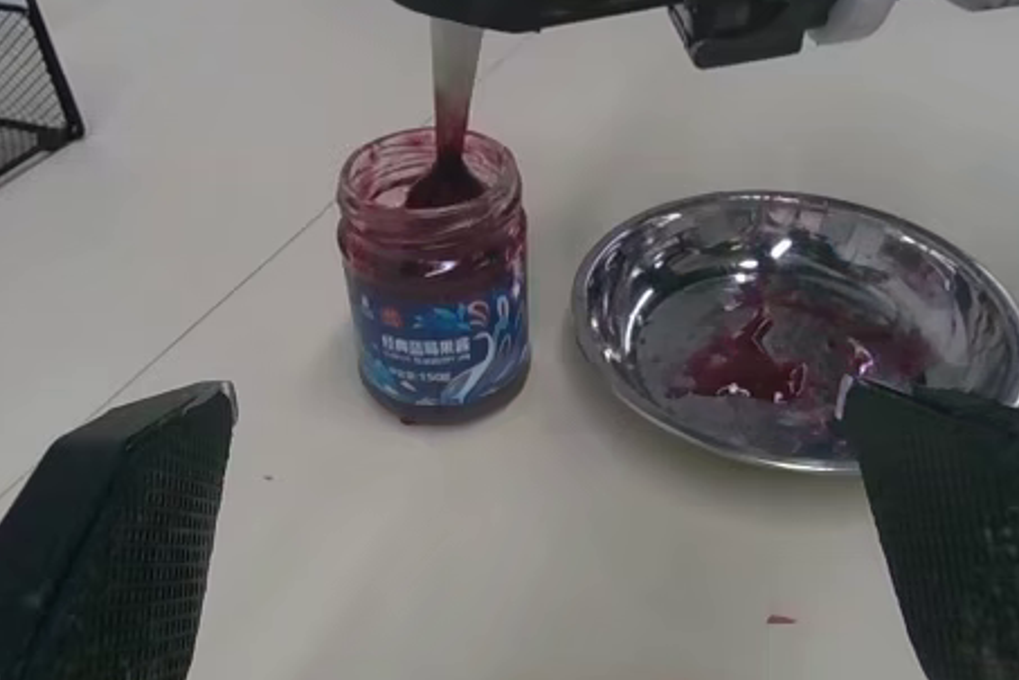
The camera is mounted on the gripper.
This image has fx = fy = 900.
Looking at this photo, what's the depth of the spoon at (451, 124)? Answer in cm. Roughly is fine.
25cm.
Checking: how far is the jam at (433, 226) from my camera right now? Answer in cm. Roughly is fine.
23cm.
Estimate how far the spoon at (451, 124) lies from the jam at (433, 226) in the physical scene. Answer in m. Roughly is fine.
0.03m.
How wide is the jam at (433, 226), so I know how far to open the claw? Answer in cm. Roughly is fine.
5cm.
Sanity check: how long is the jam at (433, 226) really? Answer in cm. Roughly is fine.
9cm.
